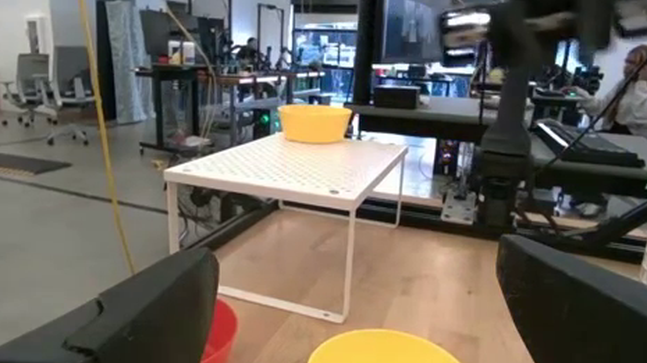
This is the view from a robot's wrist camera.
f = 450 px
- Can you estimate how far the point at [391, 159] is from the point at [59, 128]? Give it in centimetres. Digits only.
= 573.2
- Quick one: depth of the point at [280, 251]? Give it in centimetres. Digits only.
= 62.6
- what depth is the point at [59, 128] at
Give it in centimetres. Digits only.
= 527.4
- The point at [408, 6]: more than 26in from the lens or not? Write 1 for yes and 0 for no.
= 1
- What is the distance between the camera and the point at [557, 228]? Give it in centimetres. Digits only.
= 70.2
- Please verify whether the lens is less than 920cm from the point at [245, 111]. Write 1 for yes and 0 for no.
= 1
